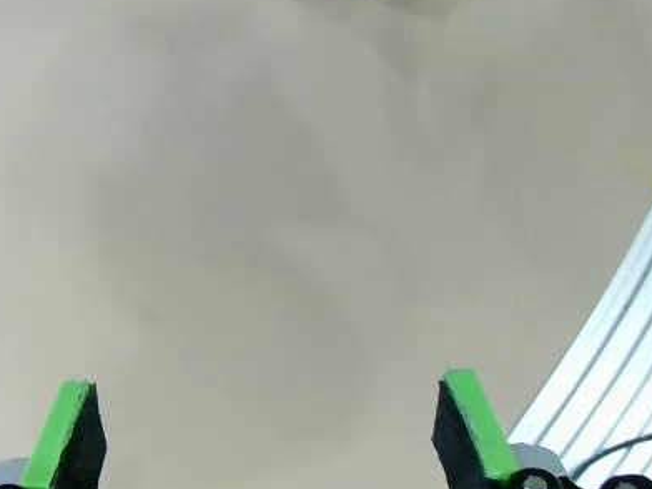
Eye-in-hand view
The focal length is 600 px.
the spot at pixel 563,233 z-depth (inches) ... 14.7
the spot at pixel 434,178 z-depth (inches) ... 15.0
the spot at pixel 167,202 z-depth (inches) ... 15.7
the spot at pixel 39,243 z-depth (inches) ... 16.1
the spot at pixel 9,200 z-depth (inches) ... 16.2
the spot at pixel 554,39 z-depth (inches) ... 14.6
